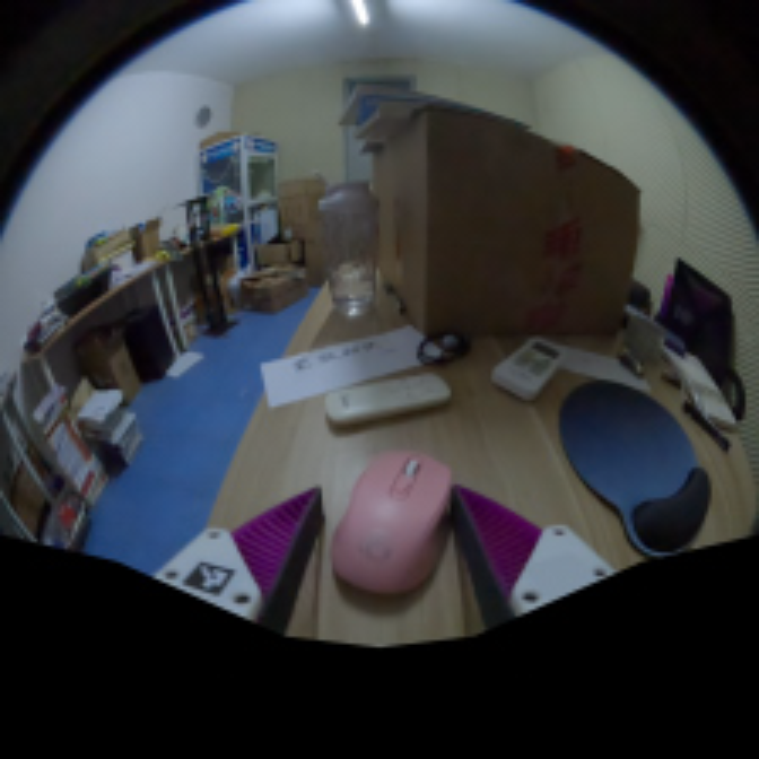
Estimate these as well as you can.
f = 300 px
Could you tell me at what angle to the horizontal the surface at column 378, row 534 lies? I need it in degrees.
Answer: 21°
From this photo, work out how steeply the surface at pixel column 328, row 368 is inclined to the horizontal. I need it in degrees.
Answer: 1°
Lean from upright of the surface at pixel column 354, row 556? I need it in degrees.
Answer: 49°
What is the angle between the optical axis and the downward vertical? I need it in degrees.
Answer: 54°
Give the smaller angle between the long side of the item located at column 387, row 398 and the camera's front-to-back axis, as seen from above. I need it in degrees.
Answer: 76°
